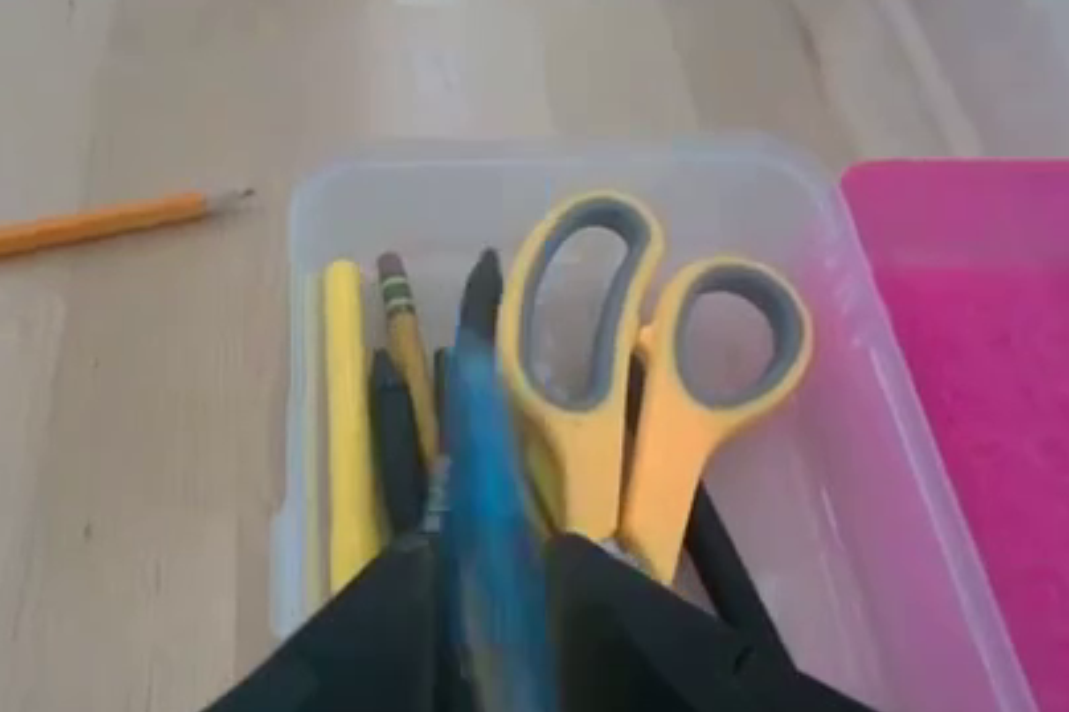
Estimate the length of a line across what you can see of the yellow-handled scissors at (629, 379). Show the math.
Actual span: about 6.0 cm
Edge pixels: (504, 313), (733, 434)
Span in the image = sqrt((733 - 504)^2 + (434 - 313)^2) = 259 px
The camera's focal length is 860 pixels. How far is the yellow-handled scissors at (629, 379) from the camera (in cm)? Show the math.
Depth = focal length * actual span / span in the image = 860 * 6.0 / 259 = 19.9 cm
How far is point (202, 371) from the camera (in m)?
0.219
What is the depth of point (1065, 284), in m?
0.246
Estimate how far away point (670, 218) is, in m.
0.220
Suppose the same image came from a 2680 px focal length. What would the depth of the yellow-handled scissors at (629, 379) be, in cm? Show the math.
Depth = focal length * actual span / span in the image = 2680 * 6.0 / 259 = 62.1 cm
